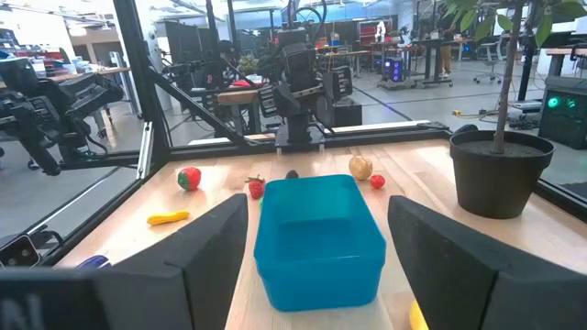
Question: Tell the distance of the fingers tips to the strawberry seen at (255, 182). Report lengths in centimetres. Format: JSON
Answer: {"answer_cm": 43.8}

